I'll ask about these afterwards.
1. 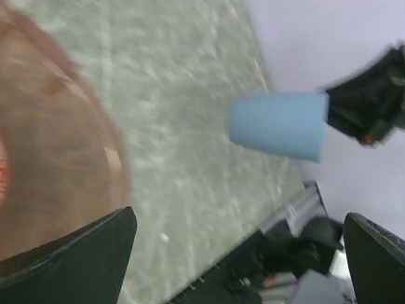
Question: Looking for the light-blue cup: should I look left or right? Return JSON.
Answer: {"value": "right"}

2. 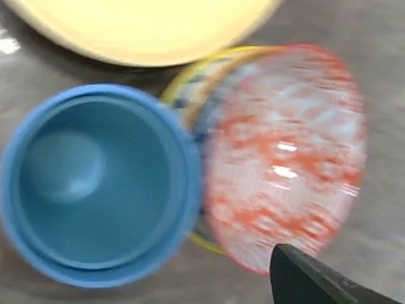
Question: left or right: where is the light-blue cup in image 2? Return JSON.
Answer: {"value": "left"}

